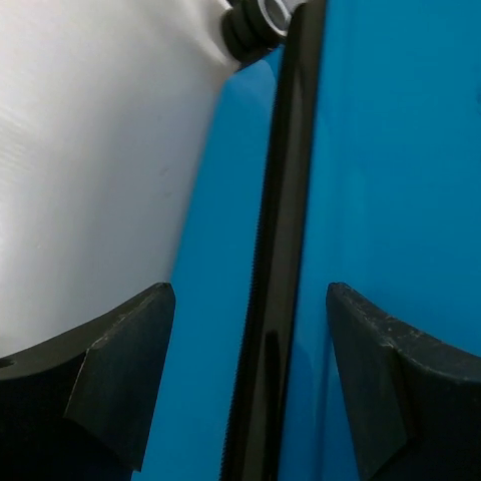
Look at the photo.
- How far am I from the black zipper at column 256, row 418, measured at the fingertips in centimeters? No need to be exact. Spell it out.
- Five centimetres.
